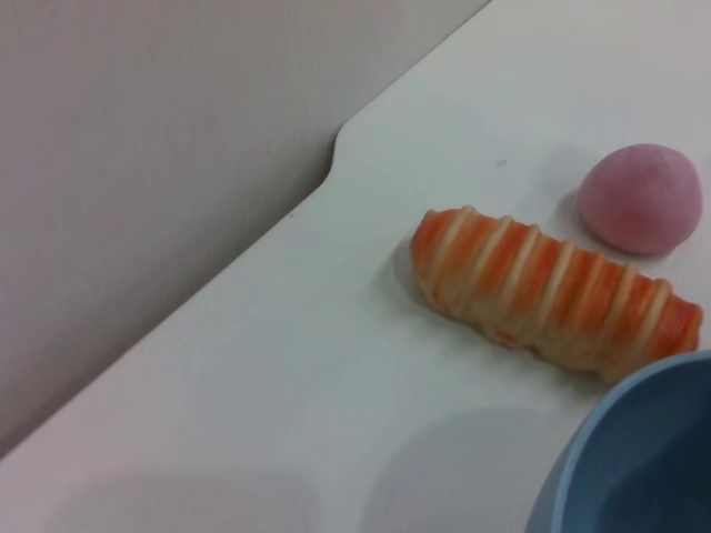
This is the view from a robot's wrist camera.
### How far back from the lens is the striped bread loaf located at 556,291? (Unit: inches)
13 inches

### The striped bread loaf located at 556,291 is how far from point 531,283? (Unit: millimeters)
12 millimeters

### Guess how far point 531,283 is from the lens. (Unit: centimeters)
32 centimeters

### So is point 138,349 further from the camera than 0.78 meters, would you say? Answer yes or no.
no

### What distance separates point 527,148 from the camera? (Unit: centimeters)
44 centimeters

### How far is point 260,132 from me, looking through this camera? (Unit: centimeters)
38 centimeters

